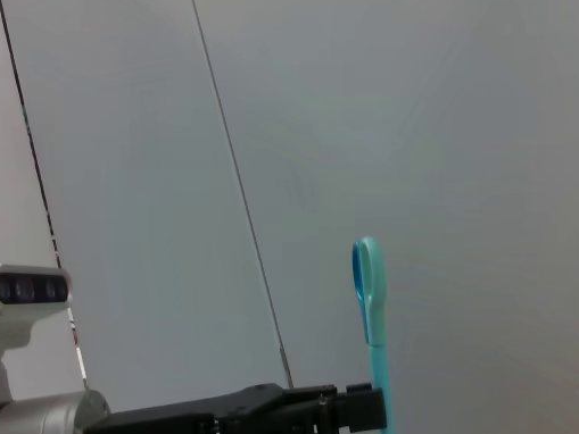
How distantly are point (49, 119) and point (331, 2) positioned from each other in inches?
19.93

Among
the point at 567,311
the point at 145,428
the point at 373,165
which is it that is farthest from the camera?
the point at 373,165

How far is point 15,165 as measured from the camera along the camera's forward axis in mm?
973

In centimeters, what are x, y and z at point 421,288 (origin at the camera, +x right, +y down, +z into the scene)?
(11.0, 5.9, 56.9)

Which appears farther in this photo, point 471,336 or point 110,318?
point 110,318

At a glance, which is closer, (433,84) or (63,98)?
(433,84)

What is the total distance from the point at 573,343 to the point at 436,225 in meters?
0.137

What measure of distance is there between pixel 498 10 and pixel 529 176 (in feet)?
0.406

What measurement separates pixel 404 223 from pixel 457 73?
0.129 meters

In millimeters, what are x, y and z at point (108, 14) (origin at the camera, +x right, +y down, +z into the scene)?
(-213, -240, 838)

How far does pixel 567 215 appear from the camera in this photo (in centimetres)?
48.2

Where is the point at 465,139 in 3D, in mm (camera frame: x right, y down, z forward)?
(136, -60, 528)

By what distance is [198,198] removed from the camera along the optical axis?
757mm

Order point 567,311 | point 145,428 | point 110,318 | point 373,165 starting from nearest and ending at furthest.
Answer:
point 145,428 < point 567,311 < point 373,165 < point 110,318

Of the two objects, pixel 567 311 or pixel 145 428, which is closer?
pixel 145 428

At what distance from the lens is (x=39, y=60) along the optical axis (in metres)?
0.959

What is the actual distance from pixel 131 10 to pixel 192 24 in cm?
11.3

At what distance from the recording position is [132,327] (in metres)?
0.874

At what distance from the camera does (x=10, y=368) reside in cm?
90.9

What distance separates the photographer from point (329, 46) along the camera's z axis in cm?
61.0

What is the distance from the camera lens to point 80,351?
3.174 ft

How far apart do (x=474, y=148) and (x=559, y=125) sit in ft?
0.216

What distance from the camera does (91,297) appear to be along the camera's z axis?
0.933 metres
